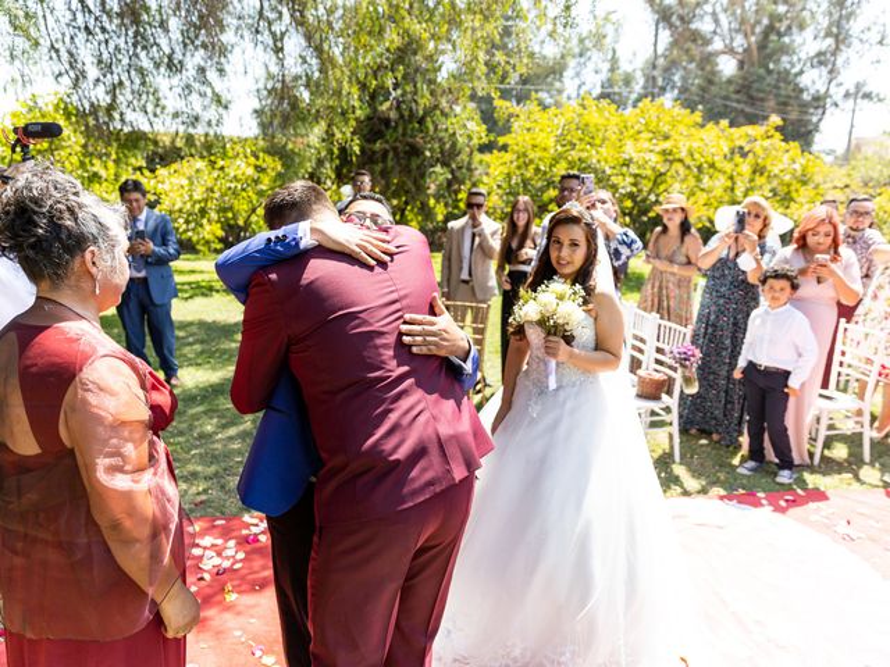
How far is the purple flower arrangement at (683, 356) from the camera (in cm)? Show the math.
Edge pixels: (670, 355), (701, 355)
Real size ~ 23.8 cm
Apparent size = 701 - 670 = 31 px
Focal length ~ 670 px
Distance from the camera = focal length * real size / apparent size = 670 * 23.8 / 31 = 514.4 cm
